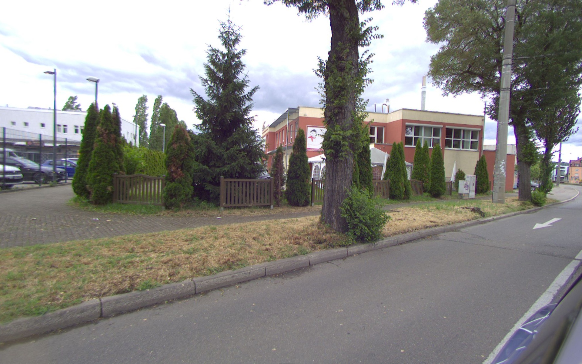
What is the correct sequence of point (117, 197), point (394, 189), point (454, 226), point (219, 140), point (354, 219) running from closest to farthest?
1. point (354, 219)
2. point (454, 226)
3. point (117, 197)
4. point (219, 140)
5. point (394, 189)

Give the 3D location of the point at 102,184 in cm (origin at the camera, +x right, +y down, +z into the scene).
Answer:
(-606, 18, 987)

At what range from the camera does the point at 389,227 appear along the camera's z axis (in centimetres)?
782

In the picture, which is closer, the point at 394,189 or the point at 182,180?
the point at 182,180

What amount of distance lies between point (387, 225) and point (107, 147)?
9.21 meters

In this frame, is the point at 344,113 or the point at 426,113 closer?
the point at 344,113

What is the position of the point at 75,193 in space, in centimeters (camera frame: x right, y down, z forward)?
(-732, 49, 1039)

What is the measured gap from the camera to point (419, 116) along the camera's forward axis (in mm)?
26710

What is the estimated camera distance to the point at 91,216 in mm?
8368

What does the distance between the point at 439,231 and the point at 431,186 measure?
39.4ft

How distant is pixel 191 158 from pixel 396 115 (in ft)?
73.9

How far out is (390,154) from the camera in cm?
1645

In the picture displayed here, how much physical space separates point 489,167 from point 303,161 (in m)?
24.7

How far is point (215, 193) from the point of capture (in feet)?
34.6

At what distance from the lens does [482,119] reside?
2801cm

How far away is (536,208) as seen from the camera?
54.0 ft

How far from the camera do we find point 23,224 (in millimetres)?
6919

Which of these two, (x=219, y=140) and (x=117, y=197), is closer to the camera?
(x=117, y=197)

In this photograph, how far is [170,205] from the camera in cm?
976

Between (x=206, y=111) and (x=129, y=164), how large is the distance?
3450mm

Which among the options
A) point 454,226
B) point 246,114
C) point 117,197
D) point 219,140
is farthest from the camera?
point 246,114

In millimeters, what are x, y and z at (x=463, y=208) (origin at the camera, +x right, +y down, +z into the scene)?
(6925, 1142, 11854)

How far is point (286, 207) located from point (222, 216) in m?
2.81
